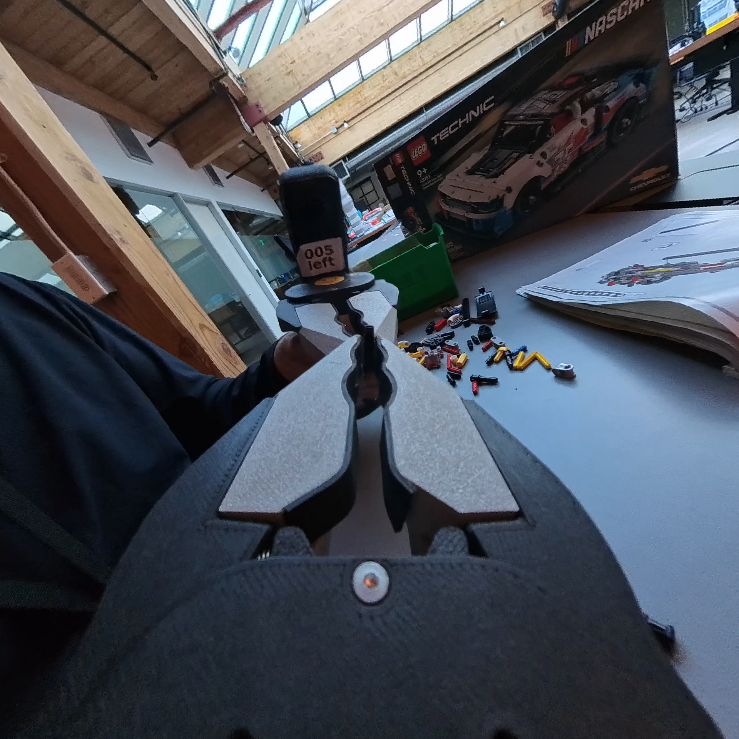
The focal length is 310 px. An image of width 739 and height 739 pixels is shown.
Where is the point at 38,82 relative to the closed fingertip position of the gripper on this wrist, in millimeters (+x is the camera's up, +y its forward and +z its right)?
(2448, 2511, -2846)

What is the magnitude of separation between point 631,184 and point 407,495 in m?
0.684

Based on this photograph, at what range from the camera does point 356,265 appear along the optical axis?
68.9 cm

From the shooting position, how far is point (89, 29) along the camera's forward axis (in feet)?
8.855

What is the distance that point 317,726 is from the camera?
1.45 inches

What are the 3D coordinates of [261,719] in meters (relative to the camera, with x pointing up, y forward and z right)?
(-0.042, 0.037, -0.013)

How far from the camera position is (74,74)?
2.970 meters

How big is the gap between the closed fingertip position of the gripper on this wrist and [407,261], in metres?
0.369

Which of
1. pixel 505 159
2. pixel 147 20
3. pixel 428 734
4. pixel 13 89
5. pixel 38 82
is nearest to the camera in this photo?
pixel 428 734

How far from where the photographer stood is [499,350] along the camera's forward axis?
303 mm

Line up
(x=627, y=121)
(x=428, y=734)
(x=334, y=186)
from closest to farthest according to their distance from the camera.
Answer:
(x=428, y=734) → (x=334, y=186) → (x=627, y=121)

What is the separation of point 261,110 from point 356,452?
562.0 centimetres

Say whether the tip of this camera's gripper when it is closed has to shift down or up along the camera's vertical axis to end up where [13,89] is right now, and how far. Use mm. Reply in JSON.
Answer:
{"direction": "up", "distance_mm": 645}

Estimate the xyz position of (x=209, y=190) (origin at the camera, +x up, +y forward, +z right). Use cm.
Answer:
(264.6, 457.9, -236.7)

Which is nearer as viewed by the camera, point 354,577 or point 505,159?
point 354,577

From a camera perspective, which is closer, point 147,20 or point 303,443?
point 303,443

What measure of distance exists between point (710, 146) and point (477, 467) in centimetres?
417.5

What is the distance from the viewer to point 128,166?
325.2 centimetres

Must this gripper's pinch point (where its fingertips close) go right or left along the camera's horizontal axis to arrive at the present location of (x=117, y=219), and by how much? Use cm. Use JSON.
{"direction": "left", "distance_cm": 68.7}

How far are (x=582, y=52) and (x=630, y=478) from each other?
0.615 m

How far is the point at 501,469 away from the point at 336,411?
46mm

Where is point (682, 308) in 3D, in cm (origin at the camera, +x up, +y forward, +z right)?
(3.7, 18.8, 18.9)

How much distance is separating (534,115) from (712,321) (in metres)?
0.521

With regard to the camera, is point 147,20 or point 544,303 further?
point 147,20

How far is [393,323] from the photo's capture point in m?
0.184

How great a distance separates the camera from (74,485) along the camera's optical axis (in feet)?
0.760

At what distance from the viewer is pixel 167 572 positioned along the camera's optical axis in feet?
0.178
